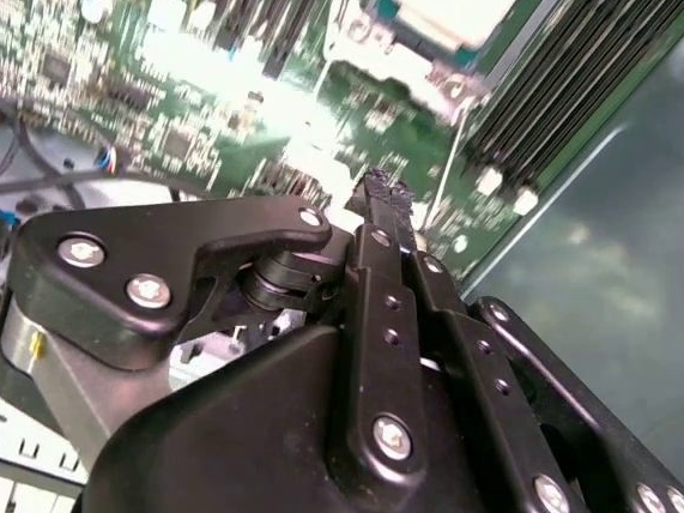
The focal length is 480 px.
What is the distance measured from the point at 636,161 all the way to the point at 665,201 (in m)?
0.026

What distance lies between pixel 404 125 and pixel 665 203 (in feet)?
0.346

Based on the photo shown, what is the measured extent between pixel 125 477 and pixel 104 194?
232 mm

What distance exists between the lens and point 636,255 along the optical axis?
0.190 meters

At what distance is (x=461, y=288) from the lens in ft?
0.852

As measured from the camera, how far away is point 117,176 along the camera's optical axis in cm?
22.0

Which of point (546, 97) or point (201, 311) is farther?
point (546, 97)

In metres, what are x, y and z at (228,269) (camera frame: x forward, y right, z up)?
(0.099, -0.024, -0.003)

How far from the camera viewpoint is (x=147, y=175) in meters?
0.223

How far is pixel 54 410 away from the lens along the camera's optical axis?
7.1 centimetres

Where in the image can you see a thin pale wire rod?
(442, 182)

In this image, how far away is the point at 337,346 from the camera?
0.085 meters

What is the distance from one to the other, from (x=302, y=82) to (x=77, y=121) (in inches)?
4.20

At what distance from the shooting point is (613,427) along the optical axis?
96 millimetres

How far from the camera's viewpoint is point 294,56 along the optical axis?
0.196 metres

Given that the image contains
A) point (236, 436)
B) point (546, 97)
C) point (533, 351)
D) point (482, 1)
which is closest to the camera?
point (236, 436)

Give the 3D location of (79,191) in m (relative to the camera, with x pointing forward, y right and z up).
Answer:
(0.250, -0.140, 0.035)

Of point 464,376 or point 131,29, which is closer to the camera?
point 464,376
